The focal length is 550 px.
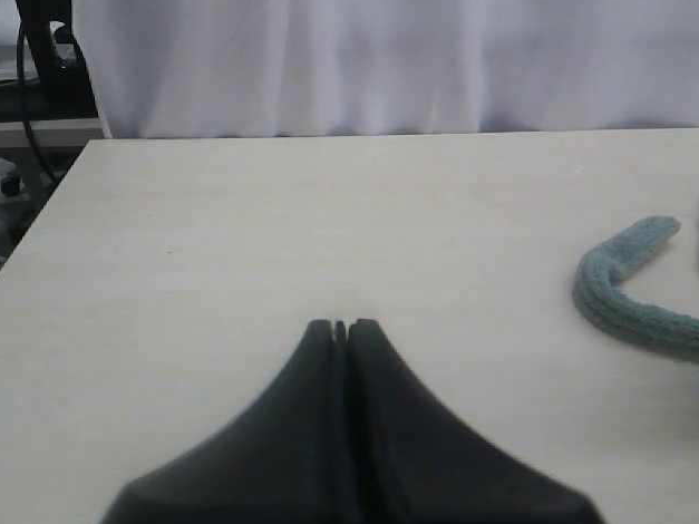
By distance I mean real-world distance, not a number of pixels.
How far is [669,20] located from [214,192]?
1.808 ft

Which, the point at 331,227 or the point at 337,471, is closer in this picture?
the point at 337,471

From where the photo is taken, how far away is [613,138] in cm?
67.3

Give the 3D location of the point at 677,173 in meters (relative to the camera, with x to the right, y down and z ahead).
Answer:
(0.356, -0.097, 0.599)

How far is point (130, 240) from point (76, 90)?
1.198 feet

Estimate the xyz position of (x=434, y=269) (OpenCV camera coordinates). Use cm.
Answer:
(7.0, 0.6, 45.5)

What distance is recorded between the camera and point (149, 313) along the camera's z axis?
0.409m

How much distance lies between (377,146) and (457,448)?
60.5cm

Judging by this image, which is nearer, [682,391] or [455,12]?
[682,391]

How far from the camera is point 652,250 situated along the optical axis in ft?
1.519

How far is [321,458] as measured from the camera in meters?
0.065

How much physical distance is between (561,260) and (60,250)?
1.397 feet

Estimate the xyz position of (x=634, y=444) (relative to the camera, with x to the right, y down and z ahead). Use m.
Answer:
(0.164, 0.104, 0.323)

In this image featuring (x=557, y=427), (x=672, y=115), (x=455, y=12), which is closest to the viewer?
(x=557, y=427)

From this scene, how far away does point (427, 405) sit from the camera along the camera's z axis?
3.25 inches

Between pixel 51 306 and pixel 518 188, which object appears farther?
pixel 518 188

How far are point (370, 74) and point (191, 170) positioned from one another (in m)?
0.234

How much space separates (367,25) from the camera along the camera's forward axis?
0.603 m

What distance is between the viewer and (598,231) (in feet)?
1.654

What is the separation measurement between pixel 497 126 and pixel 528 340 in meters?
0.382

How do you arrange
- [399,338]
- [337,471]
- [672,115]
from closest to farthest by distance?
[337,471] → [399,338] → [672,115]

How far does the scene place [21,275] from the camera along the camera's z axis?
444mm

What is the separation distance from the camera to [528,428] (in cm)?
33.0
